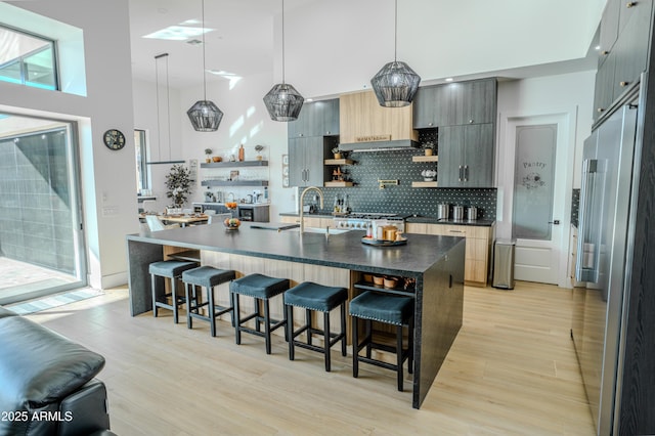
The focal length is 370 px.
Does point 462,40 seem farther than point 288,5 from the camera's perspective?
No

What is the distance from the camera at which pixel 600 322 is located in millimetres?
2096

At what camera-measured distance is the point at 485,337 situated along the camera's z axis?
3.39m

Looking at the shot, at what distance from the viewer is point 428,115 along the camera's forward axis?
527 centimetres

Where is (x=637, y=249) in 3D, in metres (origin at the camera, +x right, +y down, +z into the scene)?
(1.39, 0.14, 1.65)

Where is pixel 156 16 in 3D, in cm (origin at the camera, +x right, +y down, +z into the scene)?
(-253, -297, 541)

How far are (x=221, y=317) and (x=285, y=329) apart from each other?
0.93m

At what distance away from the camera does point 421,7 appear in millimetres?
4863

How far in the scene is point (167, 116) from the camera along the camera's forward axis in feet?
30.1

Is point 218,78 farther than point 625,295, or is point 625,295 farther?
point 218,78

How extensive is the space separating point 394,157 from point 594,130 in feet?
10.6

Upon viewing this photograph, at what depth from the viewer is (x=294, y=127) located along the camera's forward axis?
6438mm

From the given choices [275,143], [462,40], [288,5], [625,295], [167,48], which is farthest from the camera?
[275,143]

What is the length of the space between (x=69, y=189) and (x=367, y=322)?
4.52 m

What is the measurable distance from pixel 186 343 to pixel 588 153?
3.65 metres

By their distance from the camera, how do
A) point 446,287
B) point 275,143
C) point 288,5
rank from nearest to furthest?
point 446,287 → point 288,5 → point 275,143

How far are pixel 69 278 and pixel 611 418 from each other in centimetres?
602

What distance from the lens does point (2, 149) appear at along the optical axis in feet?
14.8

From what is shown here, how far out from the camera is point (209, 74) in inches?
328

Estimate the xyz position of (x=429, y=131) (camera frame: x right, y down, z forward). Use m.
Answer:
(1.55, -1.32, 5.58)

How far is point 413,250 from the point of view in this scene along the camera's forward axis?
2.91 meters

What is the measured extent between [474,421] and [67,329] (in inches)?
150

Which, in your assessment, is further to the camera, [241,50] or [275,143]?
[275,143]
